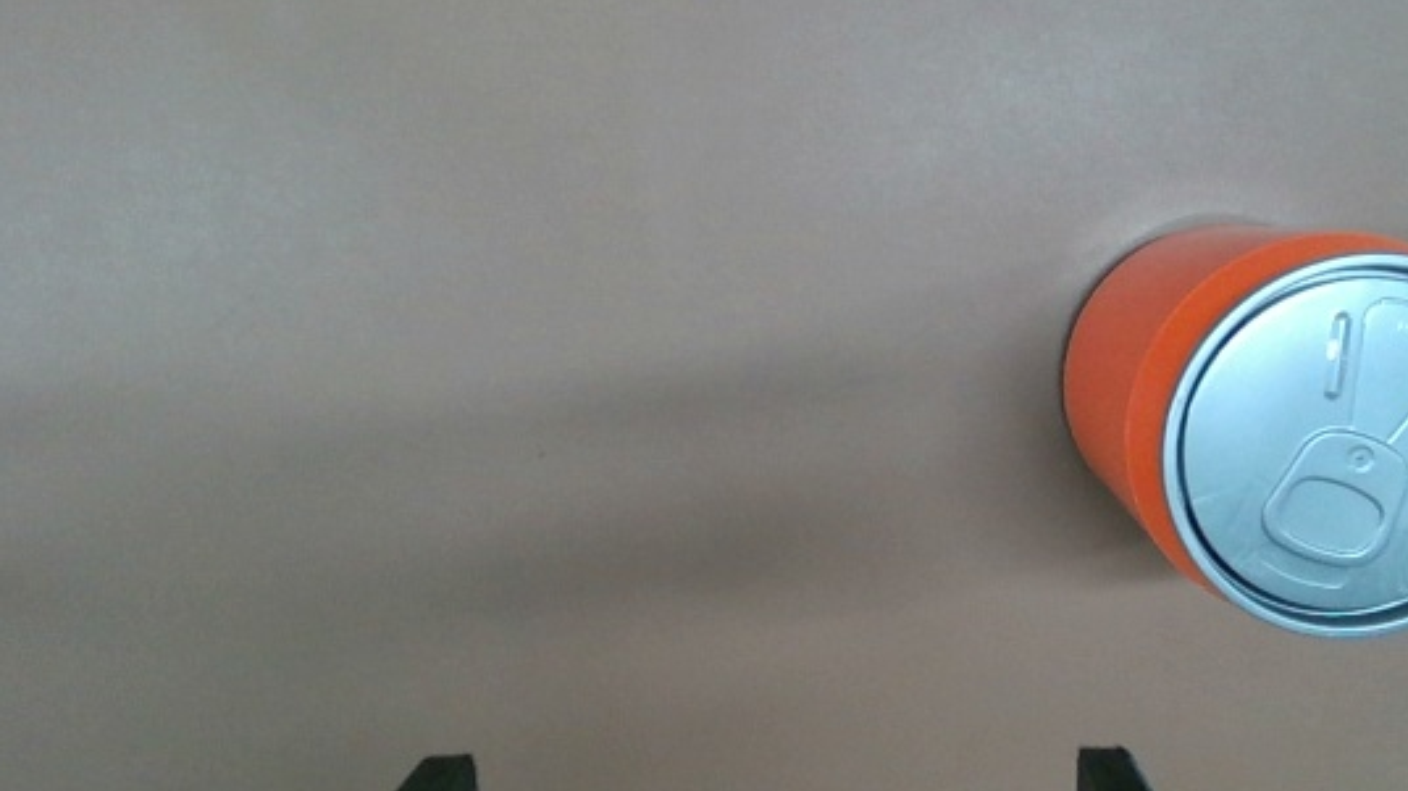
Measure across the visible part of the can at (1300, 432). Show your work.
Real size: about 16.4 cm
Edge pixels: (1215, 589), (1403, 243)
Size in pixels = sqrt((1403 - 1215)^2 + (589 - 243)^2) = 394 px
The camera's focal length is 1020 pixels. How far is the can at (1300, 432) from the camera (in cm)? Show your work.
Depth = focal length * real size / size in pixels = 1020 * 16.4 / 394 = 42.5 cm
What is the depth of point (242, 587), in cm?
68.0
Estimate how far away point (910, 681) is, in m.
0.669
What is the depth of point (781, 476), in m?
0.646
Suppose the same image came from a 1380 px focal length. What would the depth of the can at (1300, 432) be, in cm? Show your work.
Depth = focal length * real size / size in pixels = 1380 * 16.4 / 394 = 57.4 cm
